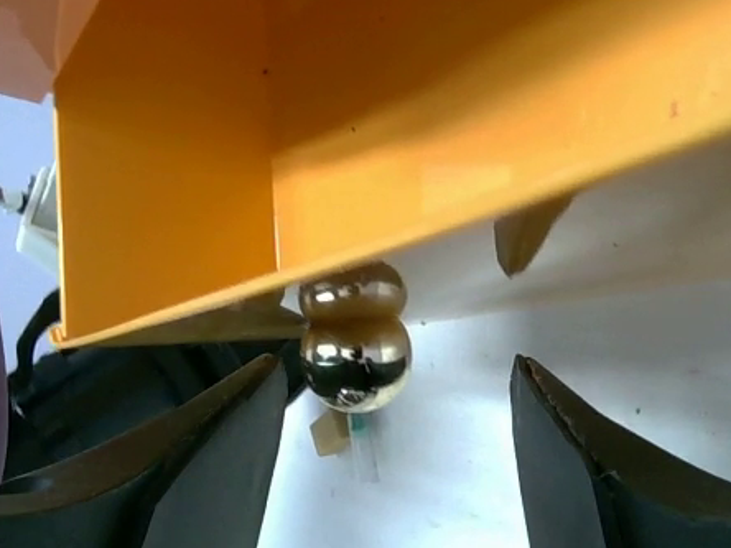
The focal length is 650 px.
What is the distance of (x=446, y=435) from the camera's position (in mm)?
317

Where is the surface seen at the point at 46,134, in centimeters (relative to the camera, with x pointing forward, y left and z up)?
(80.5, 37.6, 16.5)

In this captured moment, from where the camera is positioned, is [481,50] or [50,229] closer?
[481,50]

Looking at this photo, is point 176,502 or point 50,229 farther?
point 50,229

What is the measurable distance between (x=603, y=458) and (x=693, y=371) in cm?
14.6

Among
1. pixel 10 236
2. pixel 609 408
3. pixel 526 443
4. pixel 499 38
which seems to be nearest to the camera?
pixel 526 443

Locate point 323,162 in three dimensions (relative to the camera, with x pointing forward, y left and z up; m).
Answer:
(0.222, 0.014, 0.038)

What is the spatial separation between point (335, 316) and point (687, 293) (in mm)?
142

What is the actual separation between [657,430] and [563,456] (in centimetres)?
14.8

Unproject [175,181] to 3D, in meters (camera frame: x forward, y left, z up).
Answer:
(0.227, 0.064, 0.031)

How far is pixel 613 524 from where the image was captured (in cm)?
7.0

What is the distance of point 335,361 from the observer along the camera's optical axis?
0.410ft

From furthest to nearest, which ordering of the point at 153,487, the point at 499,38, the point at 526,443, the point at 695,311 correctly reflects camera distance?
1. the point at 695,311
2. the point at 499,38
3. the point at 526,443
4. the point at 153,487

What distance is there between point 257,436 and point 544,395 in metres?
0.055

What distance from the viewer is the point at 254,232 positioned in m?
0.241

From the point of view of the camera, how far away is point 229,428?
10.8 cm

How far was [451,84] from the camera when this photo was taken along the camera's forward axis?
0.175 metres

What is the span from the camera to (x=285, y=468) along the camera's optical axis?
468 millimetres

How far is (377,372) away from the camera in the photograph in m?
0.126

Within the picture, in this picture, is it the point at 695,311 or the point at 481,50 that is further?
the point at 695,311

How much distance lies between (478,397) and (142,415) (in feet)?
0.513

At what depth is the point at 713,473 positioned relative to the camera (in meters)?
0.202

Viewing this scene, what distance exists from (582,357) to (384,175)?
113mm
